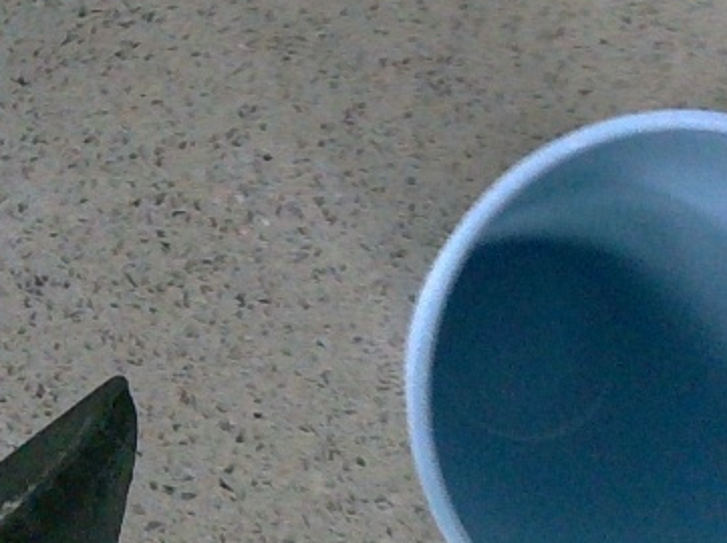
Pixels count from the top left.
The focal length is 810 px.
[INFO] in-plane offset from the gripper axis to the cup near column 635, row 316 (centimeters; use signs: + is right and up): (5.5, -5.2)
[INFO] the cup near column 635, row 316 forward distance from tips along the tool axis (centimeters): 9.2
